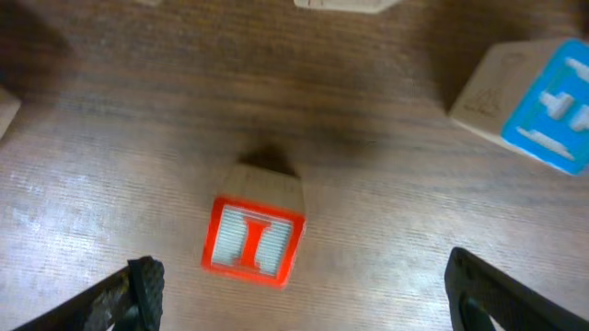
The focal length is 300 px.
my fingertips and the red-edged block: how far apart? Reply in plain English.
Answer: Distance from the fingertips to the red-edged block: 0.7 inches.
